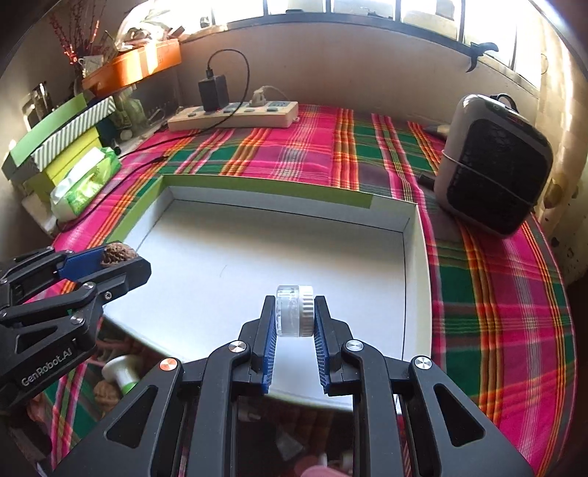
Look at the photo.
How far away does the spot at [157, 182] sit from the point where this was shot, in meters? Answer in JSON.

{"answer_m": 0.195}

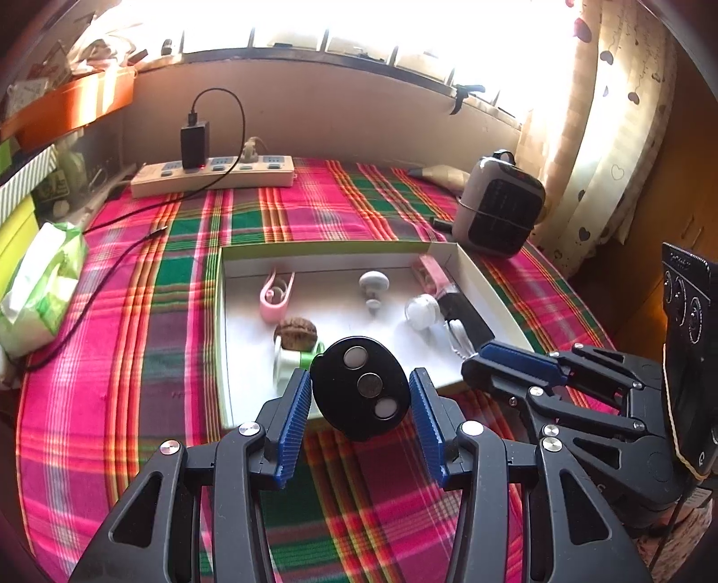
How far away does the spot at [257, 171] sit from the point where this was shot, in meters? Answer in JSON.

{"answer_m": 0.337}

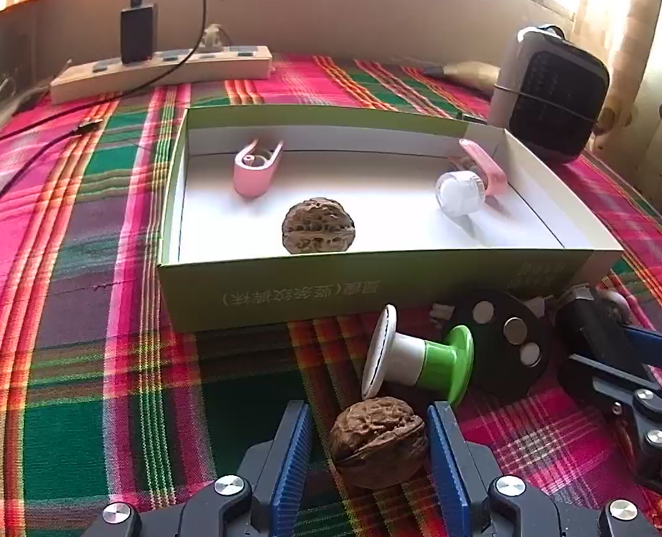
How far away does the spot at [534, 324] sit from the point where this was shot, in meters? Answer in JSON.

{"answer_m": 0.143}

